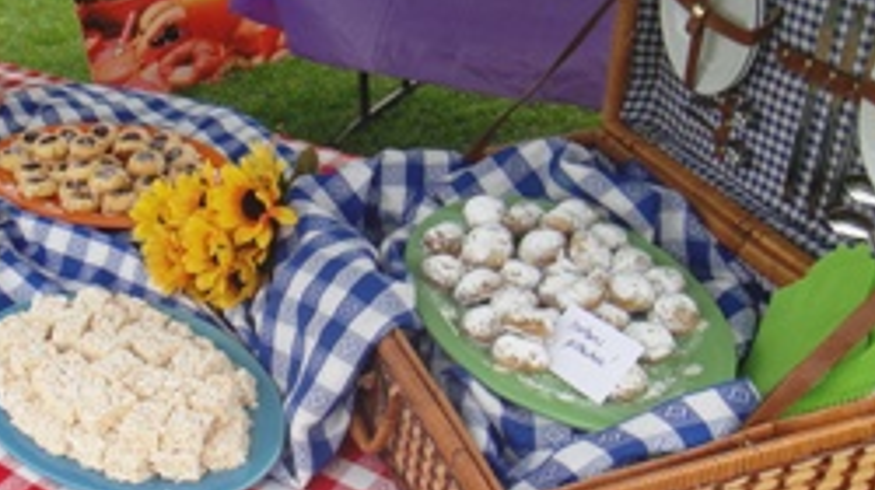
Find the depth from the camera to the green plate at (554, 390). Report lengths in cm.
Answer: 146.1
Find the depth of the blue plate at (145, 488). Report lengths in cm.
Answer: 149.8
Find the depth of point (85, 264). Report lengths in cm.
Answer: 184.1
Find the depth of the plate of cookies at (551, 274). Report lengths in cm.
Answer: 157.1
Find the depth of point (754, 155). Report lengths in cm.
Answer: 168.8
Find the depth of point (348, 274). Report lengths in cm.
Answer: 154.9
